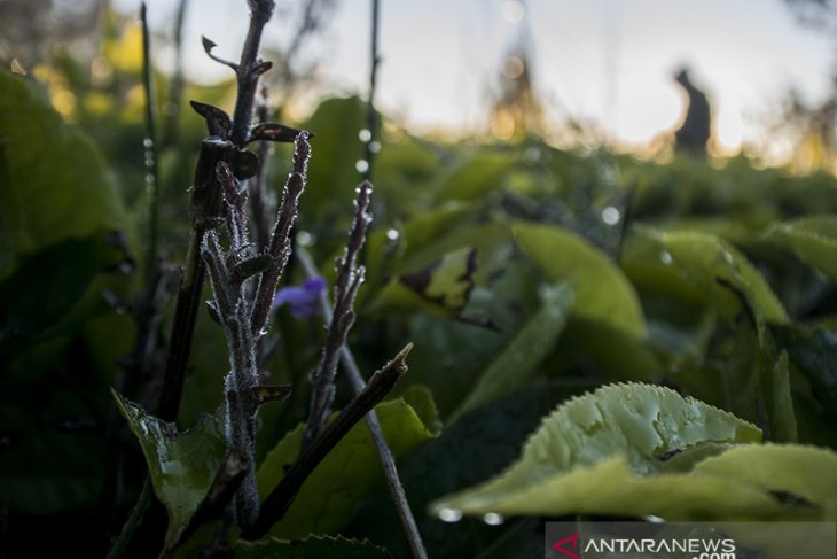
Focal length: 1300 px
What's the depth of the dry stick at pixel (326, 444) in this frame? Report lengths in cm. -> Roughly 29.0 centimetres from the viewpoint.
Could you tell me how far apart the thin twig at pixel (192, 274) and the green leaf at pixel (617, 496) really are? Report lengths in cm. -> ~11.4 centimetres
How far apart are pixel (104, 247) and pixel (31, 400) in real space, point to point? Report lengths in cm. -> Around 5.5 centimetres, point to point.
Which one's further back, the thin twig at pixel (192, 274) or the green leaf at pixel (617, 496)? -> Farther: the thin twig
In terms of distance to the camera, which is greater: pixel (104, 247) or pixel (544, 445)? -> Farther: pixel (104, 247)
